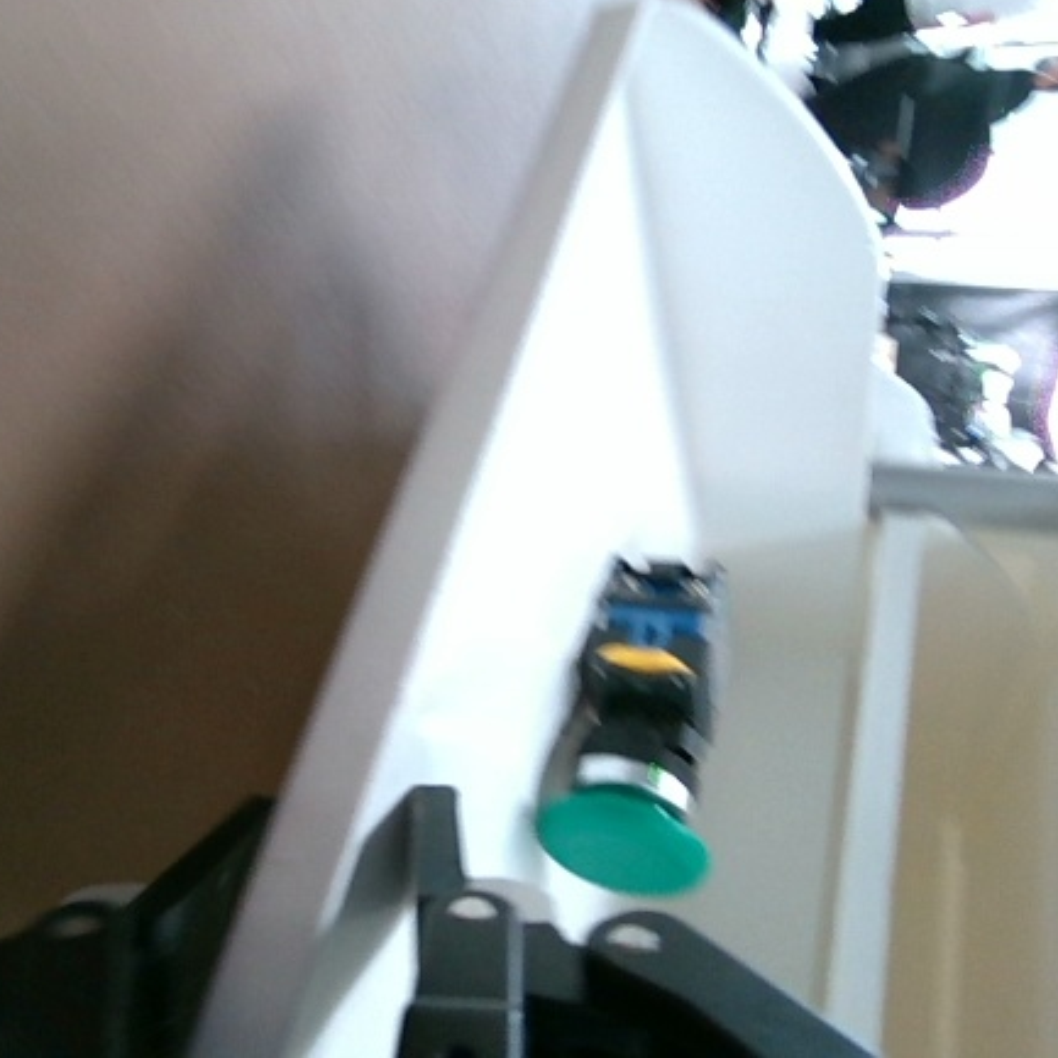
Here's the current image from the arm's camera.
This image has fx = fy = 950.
Input: With the gripper opened to 22 millimetres, will the green button at pixel [614, 836] fit between the fingers?
A: No B: Yes
Output: A
